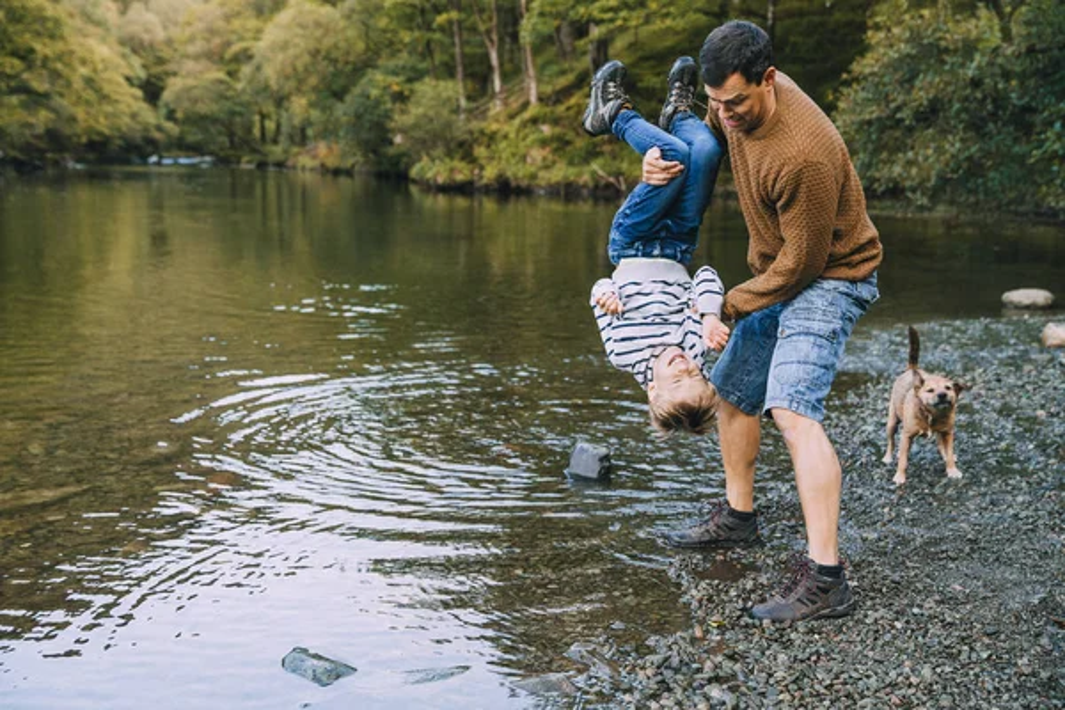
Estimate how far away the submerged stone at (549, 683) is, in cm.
475.0
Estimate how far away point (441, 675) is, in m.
4.938
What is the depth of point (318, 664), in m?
4.969
